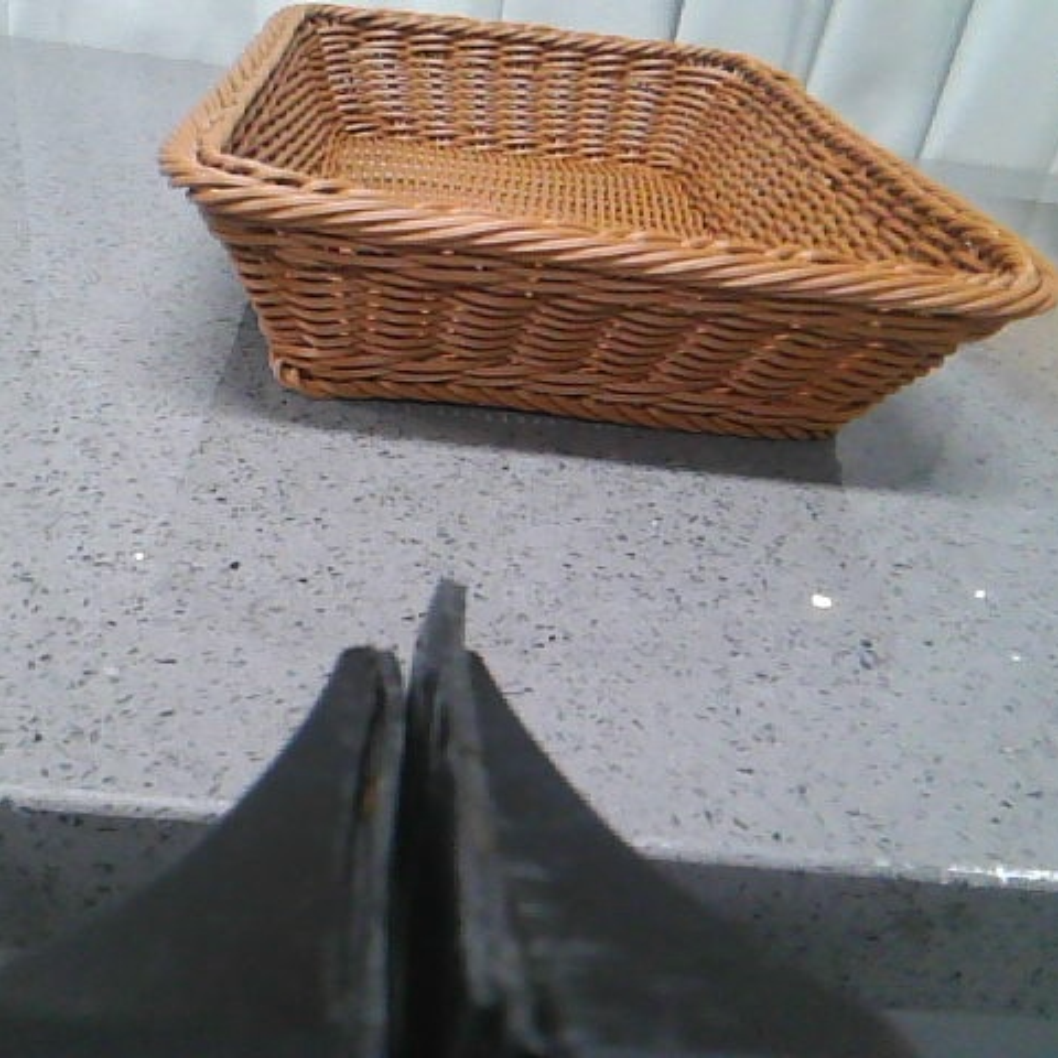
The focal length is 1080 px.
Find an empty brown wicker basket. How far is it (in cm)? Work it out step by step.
Position in the image: (596, 298)
Opposite edges: (176, 187), (1052, 267)
Size in the image = √((1052 − 176)² + (267 − 187)²) = 880 px
Actual size ≈ 22.8 cm
Depth = focal length × actual size / size in the image = 1080 × 22.8 / 880 = 28.0 cm
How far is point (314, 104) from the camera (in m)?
0.495
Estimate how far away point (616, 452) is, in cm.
30.9
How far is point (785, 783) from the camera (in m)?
0.204
